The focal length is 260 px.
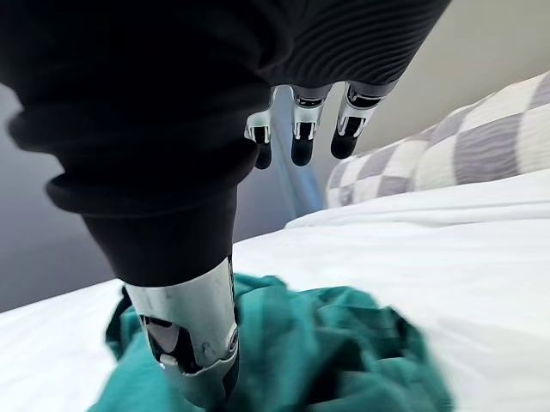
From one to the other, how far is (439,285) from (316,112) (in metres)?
0.202

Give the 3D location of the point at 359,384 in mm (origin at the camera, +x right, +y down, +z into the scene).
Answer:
(36, 66, 101)

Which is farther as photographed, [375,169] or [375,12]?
[375,169]

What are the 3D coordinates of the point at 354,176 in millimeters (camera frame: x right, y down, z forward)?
(334, -155, 1004)

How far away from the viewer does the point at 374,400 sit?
0.313ft

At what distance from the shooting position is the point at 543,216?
0.322m

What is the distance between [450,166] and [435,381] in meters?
0.654

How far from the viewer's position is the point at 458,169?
23.89 inches

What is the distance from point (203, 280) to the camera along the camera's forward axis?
6.5cm

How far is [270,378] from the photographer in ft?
0.341

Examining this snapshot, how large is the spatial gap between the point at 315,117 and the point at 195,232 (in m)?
0.148

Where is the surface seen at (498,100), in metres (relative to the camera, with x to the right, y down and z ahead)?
(0.528, -0.266, 0.588)

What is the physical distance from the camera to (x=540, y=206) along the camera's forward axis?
0.337m

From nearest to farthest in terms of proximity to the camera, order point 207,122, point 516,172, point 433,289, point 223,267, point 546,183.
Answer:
point 207,122 < point 223,267 < point 433,289 < point 546,183 < point 516,172

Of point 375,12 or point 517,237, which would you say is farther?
point 517,237

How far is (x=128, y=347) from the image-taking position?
15.3 cm

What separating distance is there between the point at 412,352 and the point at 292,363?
2.83 inches

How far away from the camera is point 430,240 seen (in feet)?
1.233

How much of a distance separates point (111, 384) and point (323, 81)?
0.166 meters

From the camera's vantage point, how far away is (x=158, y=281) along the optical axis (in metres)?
0.062

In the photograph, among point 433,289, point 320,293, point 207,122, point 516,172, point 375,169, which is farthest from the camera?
point 375,169

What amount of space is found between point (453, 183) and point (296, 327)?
662mm

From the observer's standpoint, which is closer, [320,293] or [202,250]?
[202,250]
